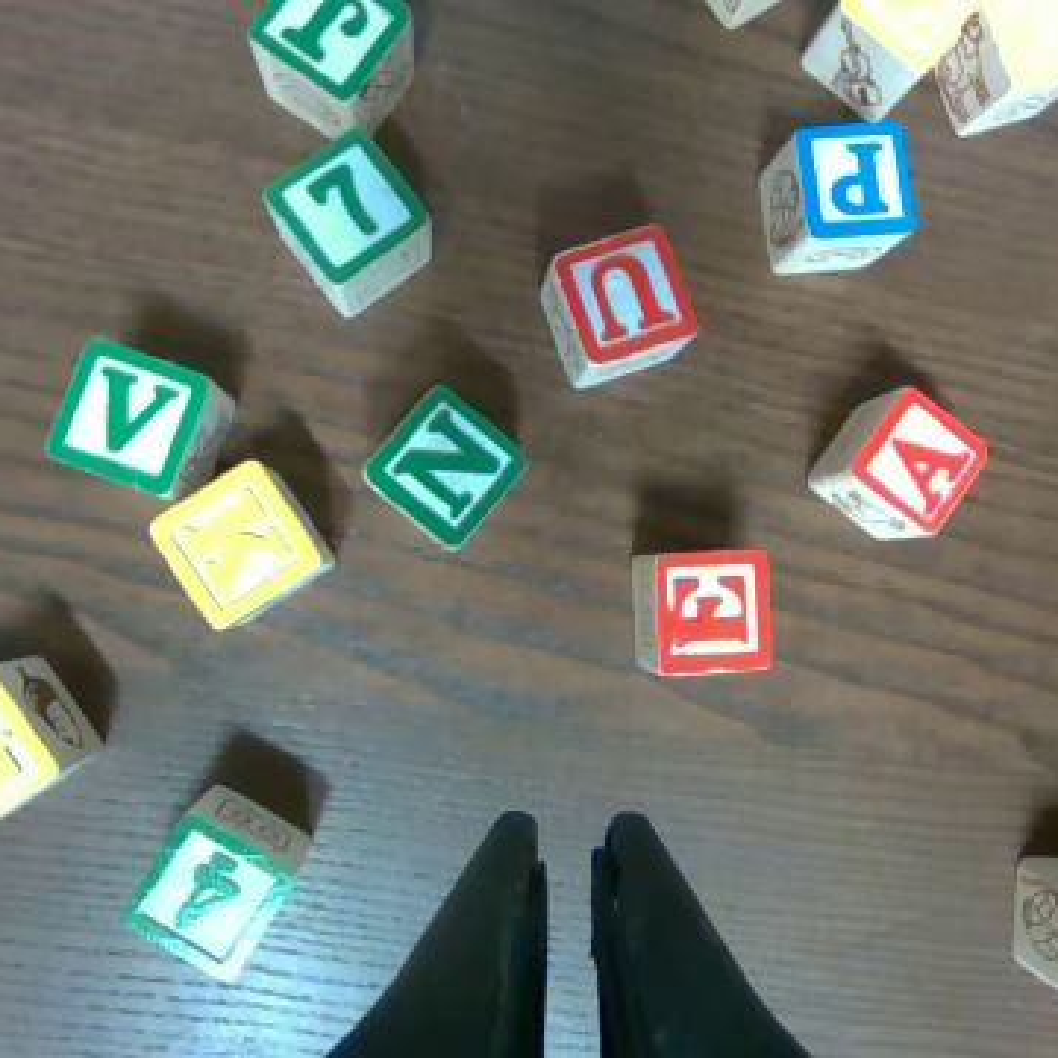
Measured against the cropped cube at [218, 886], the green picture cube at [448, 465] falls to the right in the image.
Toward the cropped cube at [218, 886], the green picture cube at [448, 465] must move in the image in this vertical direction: down.
